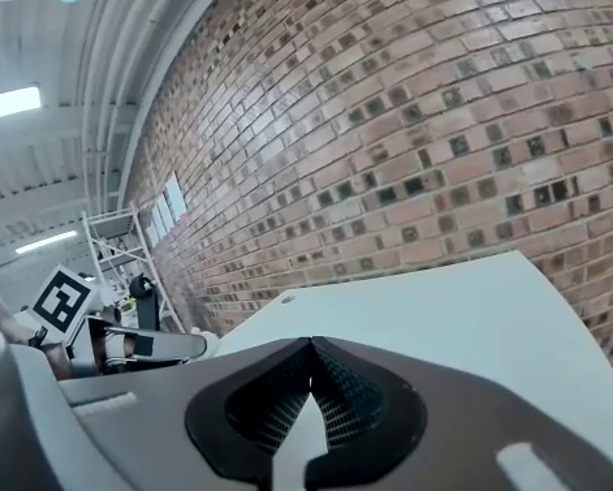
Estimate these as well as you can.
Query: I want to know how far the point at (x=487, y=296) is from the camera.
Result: It's about 28 centimetres away.
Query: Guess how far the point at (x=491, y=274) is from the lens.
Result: Close to 33 centimetres.
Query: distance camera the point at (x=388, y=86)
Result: It's 42 centimetres away.
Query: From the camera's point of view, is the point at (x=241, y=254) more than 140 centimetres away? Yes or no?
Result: No.
